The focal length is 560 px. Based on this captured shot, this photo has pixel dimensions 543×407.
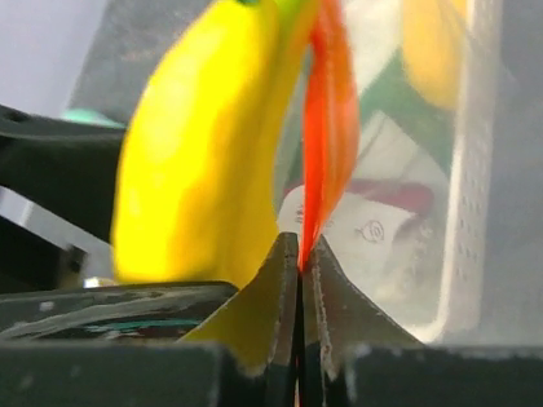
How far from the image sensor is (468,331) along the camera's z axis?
0.358 m

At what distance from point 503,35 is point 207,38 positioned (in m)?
0.339

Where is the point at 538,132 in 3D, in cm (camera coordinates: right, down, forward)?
(18.2, -4.8, 36.6)

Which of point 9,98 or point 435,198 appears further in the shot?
point 9,98

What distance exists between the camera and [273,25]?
0.422ft

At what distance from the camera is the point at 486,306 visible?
1.188 feet

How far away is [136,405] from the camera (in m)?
0.033

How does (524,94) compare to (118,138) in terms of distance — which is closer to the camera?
(118,138)

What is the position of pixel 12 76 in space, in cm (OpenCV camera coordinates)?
(-35.0, -17.3, 77.3)

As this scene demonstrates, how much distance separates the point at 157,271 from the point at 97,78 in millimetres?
637

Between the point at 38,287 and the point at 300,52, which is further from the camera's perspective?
the point at 38,287

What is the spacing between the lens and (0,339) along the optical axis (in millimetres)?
144

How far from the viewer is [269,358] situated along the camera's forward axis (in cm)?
7.3

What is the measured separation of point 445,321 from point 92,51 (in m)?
0.627

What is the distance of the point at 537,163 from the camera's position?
36.2 cm

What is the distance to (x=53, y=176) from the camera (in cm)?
21.2

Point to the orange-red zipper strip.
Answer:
(329, 114)
